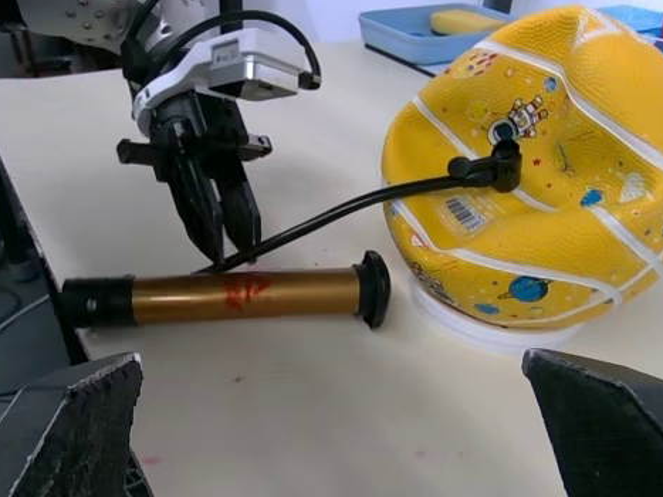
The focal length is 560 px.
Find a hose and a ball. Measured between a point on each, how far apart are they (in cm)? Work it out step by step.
Hose: at (327, 217), depth ≈ 33.5 cm
Ball: at (551, 169), depth ≈ 29.5 cm
Difference across the image ≈ 11.7 cm
Depth difference = 33.5 - 29.5 = 4.0 cm
Straight-line distance = √(difference across the image² + depth difference²) = √(11.7² + 4.0²) = 12.4 cm
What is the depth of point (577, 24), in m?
0.279
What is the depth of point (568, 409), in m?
0.088
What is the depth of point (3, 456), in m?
0.064
